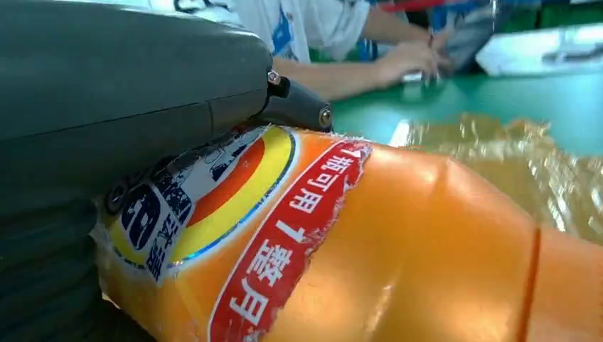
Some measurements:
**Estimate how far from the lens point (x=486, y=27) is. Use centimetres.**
56.1 centimetres

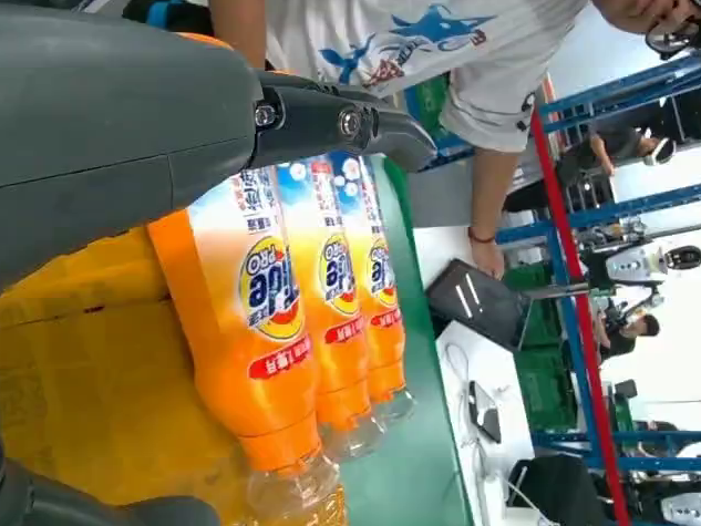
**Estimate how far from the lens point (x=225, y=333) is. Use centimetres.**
26.1 centimetres

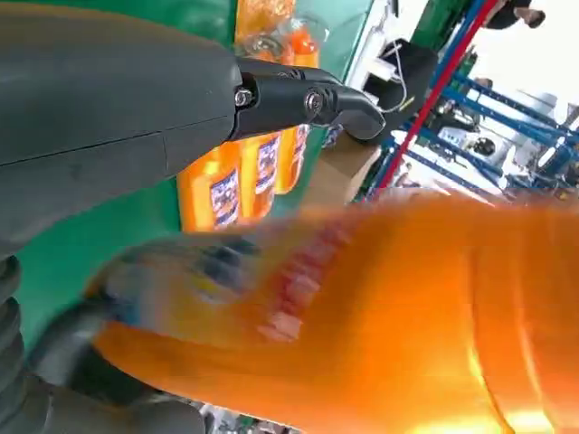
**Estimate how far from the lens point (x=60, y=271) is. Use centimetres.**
37.9 centimetres

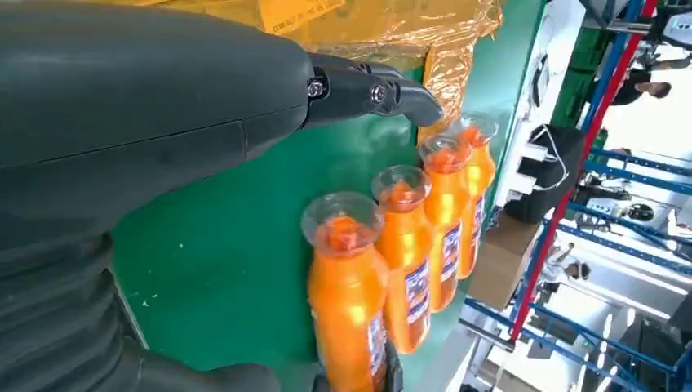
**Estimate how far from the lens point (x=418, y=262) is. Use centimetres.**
41.1 centimetres

